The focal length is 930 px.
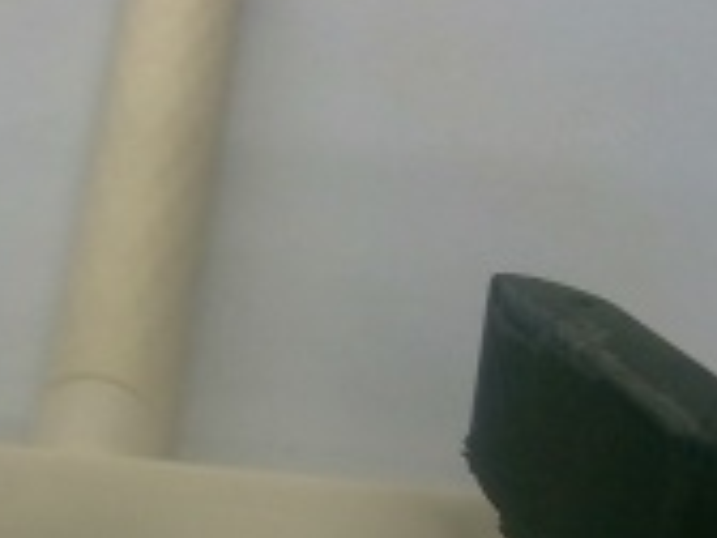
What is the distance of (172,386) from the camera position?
0.139 metres

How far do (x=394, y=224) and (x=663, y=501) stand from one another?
4.01 inches

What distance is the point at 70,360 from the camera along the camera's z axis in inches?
5.24

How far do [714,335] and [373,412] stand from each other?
5.7 cm

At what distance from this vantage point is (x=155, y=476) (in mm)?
115

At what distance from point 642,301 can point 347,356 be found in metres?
0.050

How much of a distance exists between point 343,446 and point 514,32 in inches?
3.95

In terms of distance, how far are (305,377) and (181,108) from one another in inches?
2.14

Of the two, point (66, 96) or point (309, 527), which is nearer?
point (309, 527)

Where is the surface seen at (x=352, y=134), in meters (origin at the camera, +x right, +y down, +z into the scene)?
(-0.002, -0.025, 0.185)

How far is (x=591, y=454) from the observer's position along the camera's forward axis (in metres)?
0.084

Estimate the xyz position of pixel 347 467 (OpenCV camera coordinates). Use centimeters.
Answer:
(-0.2, 3.1, 14.5)

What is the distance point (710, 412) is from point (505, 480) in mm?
24

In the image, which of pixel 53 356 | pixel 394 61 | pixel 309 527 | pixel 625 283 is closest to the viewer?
pixel 309 527

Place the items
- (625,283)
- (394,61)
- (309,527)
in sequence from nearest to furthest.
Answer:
(309,527)
(625,283)
(394,61)

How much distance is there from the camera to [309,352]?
15.6 cm

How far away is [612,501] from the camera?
0.081 meters

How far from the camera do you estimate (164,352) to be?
0.456 ft

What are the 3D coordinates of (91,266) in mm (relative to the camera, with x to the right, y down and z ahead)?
(-43, -1, 146)

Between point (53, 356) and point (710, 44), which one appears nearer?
point (53, 356)

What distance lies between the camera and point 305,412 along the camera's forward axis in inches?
5.88

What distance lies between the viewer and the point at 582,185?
0.596ft

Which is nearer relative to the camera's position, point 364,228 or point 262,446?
point 262,446
